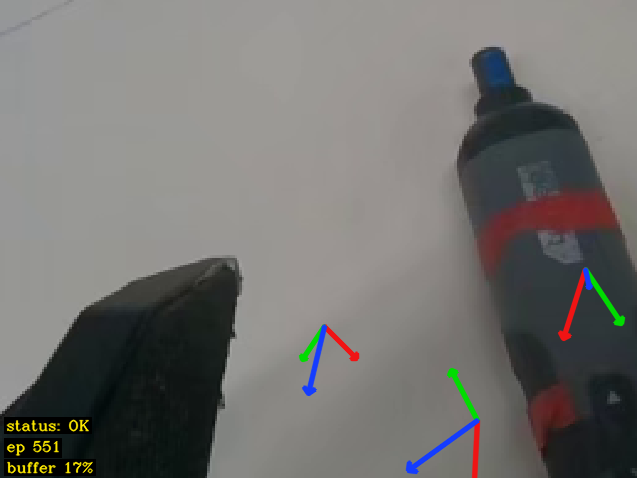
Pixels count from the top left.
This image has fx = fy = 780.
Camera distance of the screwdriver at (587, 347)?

15.5 centimetres

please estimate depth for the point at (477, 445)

17.5 centimetres

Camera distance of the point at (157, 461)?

7.7 centimetres

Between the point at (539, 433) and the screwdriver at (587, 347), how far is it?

2.0 centimetres

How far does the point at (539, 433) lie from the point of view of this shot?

15.7 centimetres

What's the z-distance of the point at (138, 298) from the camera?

8.3 centimetres

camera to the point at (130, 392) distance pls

7.2 centimetres

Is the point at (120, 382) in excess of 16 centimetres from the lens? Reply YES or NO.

NO

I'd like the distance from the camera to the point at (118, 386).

7.0 centimetres

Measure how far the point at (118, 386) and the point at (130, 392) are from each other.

0.2 centimetres

